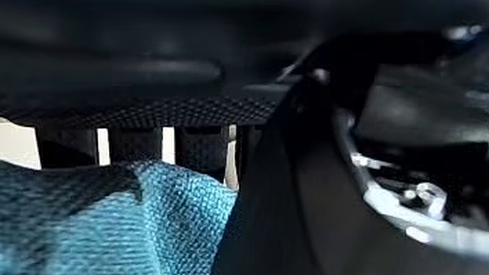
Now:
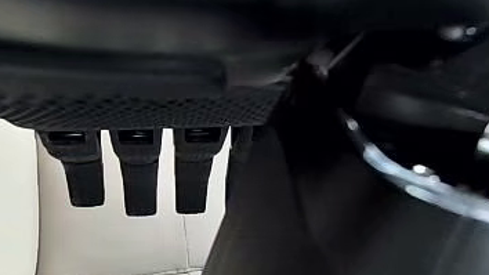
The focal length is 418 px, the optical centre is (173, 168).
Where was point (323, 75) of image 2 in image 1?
on the gripper
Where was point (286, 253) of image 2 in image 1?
on the gripper
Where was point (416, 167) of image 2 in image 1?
moved
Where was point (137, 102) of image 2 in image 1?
on the gripper
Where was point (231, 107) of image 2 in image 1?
on the gripper
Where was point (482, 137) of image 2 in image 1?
on the gripper
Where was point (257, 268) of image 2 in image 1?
on the gripper
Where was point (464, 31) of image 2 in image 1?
on the gripper
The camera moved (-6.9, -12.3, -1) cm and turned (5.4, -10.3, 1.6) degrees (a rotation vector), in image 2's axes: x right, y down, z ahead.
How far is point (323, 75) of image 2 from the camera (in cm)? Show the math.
In image 1: it moves with the camera, so can't triangulate
Estimated depth ≈ 6.5 cm
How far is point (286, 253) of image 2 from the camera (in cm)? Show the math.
In image 1: it moves with the camera, so can't triangulate
Estimated depth ≈ 6.2 cm
